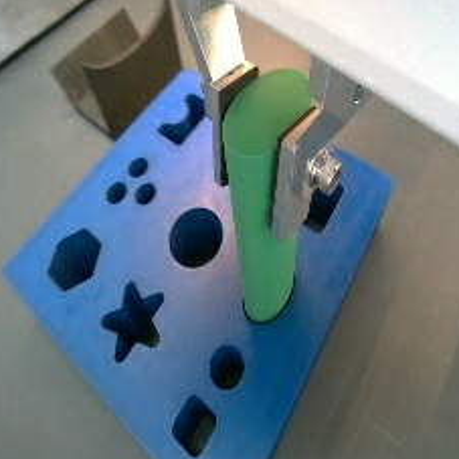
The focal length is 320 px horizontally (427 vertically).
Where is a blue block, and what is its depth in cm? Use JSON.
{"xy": [211, 401], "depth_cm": 20.3}
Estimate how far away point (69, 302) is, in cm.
23.8
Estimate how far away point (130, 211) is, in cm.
26.9
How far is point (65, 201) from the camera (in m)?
0.28
